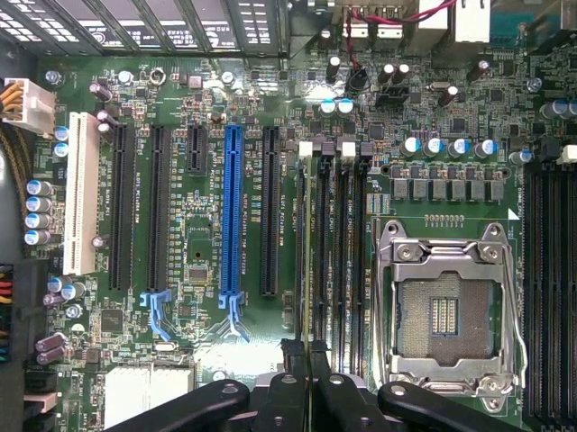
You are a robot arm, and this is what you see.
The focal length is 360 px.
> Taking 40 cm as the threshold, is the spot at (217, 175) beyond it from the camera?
No.
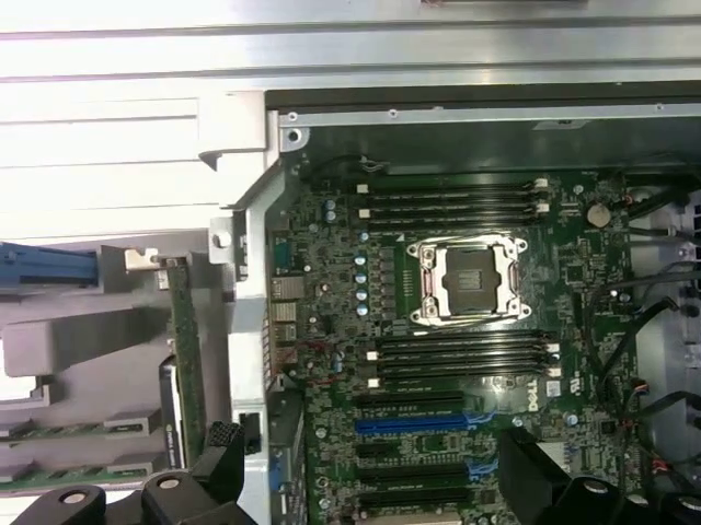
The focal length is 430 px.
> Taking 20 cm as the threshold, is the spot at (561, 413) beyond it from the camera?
Yes.
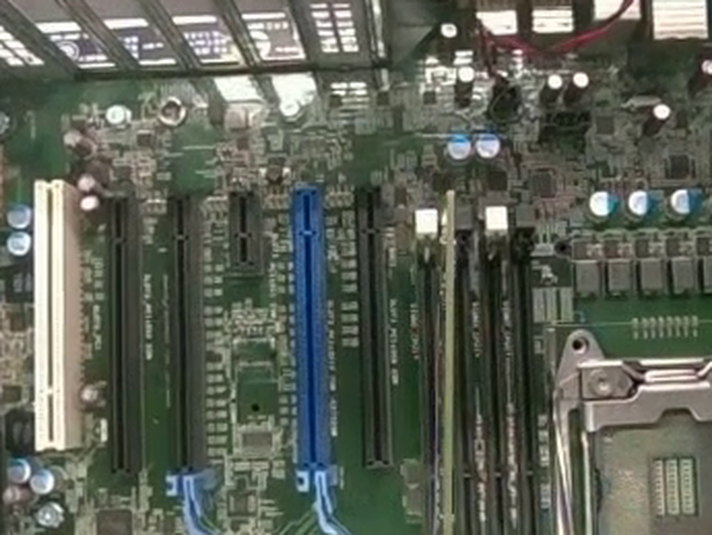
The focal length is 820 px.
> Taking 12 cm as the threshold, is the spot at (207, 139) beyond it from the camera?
Yes.
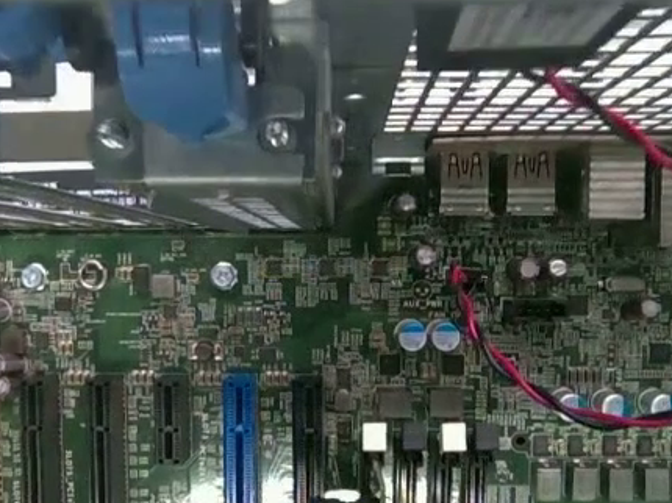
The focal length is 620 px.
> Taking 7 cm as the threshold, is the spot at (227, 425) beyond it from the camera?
Yes.
